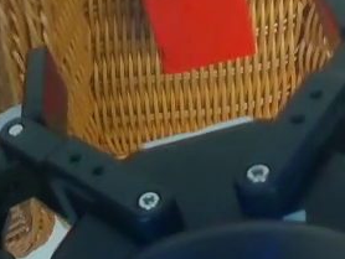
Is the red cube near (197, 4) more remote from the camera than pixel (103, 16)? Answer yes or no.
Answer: no
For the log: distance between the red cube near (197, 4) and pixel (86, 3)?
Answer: 8.3 cm
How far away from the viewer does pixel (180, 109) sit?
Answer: 49.0 cm
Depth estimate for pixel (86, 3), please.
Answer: 43.9 cm
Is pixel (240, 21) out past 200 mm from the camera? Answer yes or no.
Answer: yes
